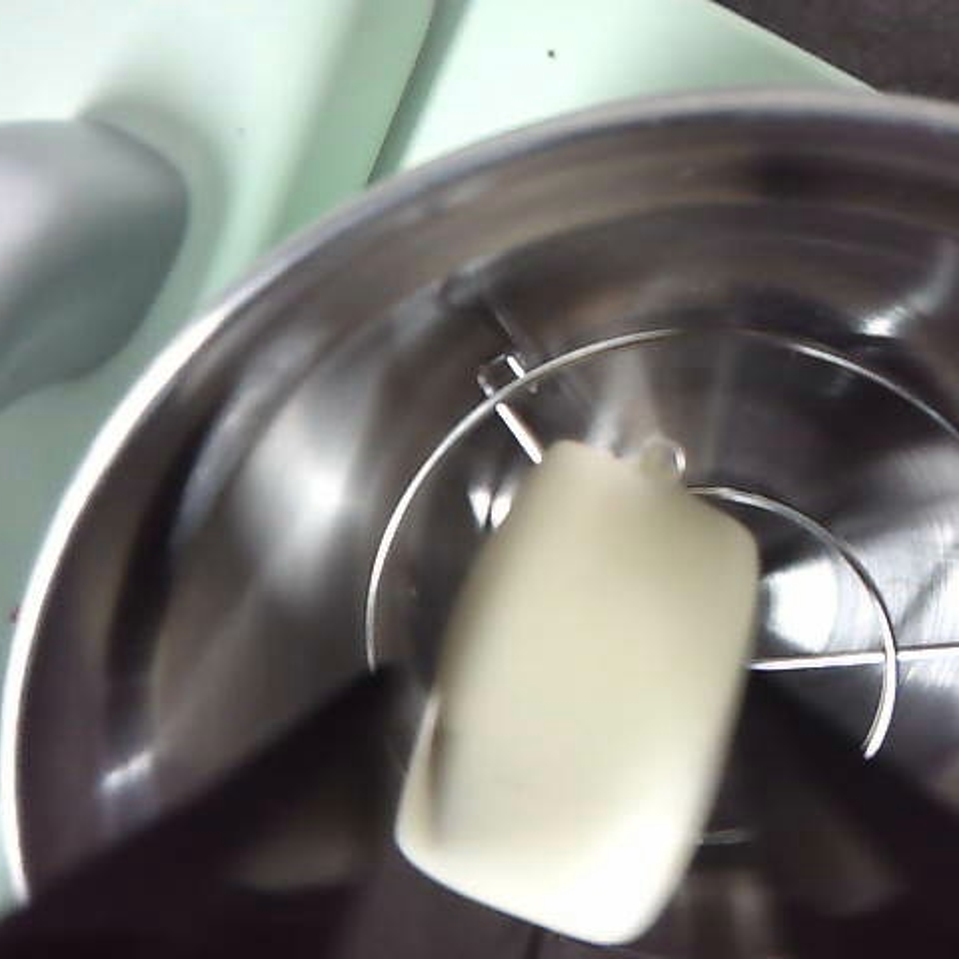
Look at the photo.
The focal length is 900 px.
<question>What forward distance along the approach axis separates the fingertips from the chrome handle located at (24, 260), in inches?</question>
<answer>0.3 inches</answer>
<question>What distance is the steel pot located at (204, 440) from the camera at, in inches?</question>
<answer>4.0 inches</answer>
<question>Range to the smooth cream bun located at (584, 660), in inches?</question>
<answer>3.9 inches</answer>
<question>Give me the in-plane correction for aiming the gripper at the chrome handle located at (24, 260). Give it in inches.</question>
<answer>2.6 inches to the left and 2.2 inches up</answer>
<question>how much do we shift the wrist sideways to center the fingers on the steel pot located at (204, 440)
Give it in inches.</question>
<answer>1.6 inches to the left</answer>
